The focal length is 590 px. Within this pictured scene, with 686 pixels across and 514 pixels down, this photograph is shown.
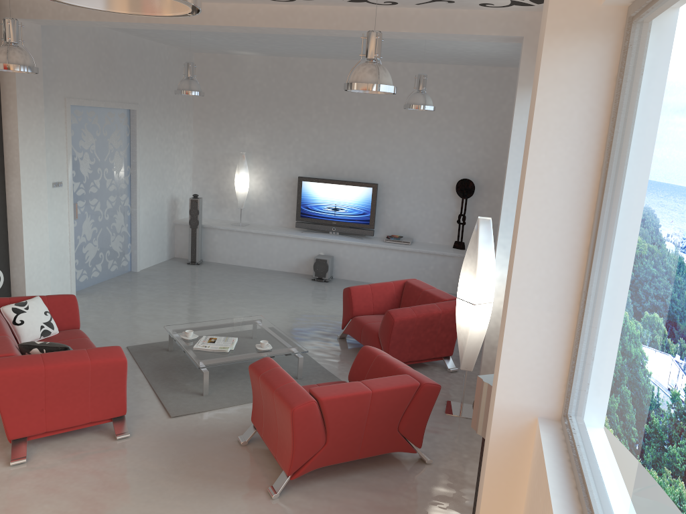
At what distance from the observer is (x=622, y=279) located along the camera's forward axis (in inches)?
80.1

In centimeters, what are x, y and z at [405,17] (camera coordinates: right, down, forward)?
(55, -211, 522)

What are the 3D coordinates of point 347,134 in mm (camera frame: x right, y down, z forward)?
(72, -2042, 9869)

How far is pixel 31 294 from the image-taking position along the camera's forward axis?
6859 millimetres

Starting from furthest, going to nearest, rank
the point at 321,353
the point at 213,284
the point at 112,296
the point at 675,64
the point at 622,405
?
the point at 213,284 > the point at 112,296 > the point at 321,353 > the point at 622,405 > the point at 675,64

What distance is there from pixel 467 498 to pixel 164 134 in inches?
299

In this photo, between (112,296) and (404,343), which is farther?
(112,296)

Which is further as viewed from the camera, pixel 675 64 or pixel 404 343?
pixel 404 343

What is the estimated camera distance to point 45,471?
4.08 meters

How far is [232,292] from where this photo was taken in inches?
337

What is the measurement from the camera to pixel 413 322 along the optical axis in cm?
597

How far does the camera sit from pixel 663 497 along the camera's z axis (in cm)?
139

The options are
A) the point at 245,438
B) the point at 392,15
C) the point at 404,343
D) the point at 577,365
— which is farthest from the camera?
the point at 404,343

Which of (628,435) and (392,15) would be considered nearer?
(628,435)

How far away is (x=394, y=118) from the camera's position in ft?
31.6

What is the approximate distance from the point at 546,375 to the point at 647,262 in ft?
3.60

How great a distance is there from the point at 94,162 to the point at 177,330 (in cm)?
335

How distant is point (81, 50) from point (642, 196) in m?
7.42

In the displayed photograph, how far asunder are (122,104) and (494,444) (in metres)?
7.42

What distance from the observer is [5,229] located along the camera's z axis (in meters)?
6.63

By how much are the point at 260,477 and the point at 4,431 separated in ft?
6.74

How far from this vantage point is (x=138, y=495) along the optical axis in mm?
3897

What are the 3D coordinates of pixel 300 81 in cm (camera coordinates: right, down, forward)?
(-71, -293, 989)
